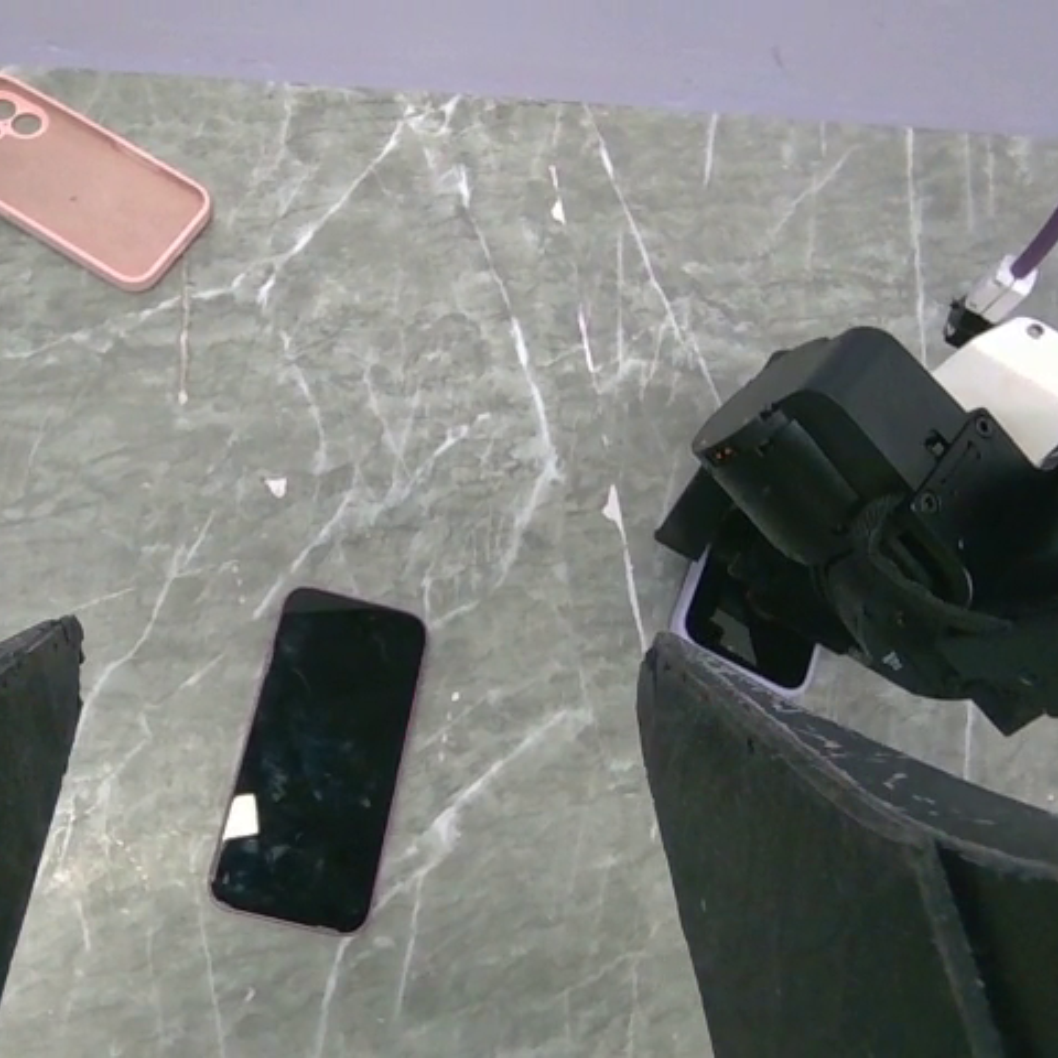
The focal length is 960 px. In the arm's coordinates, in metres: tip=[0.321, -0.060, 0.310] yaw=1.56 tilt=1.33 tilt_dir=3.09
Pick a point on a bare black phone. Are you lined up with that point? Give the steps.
Bare black phone: pixel (320, 757)
Going straight down, the gripper lands at: (256, 855)
Error right in the image ≈ 0.026 m
Error up in the image ≈ 0.043 m
Image right, in the arm's axes = (cos(yaw), sin(yaw)) = (cos(1.56), sin(1.56)) = (0.011, 1.000)
Image up, in the arm's axes = (-sin(yaw), cos(yaw)) = (-1.000, 0.011)
Move = error right * image right + error up * image up = 0.026 * (0.011, 1.000) + 0.043 * (-1.000, 0.011) = (-0.043, 0.026) m
New position = tip + move = (0.321, -0.060) + (-0.043, 0.026) = (0.278, -0.034) m
Distance to move = sqrt((-0.043)^2 + 0.026^2) = 0.050 m
Lined up (within 0.02 m)? 0.050 >= 0.02, so no
